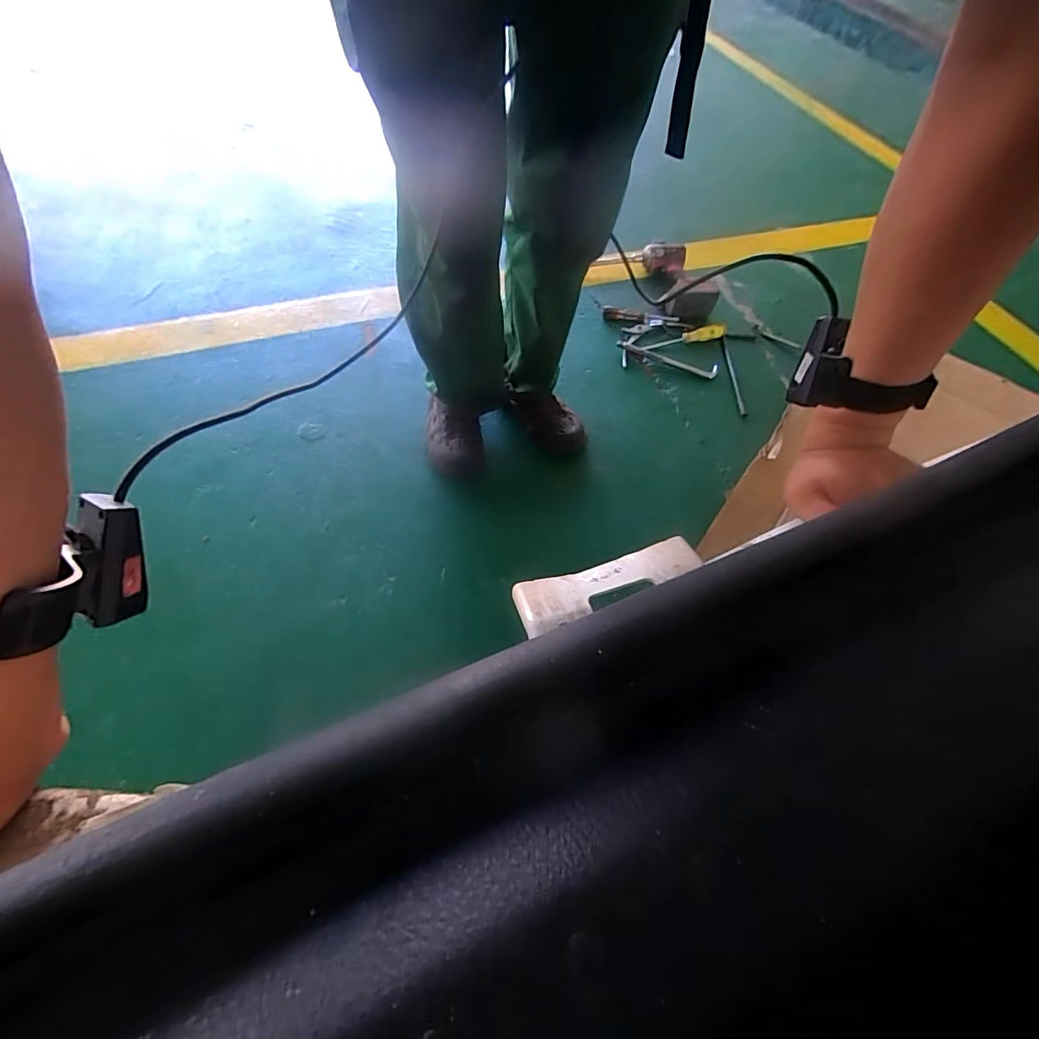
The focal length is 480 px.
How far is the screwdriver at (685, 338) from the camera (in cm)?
119.3
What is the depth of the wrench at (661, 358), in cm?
115.9
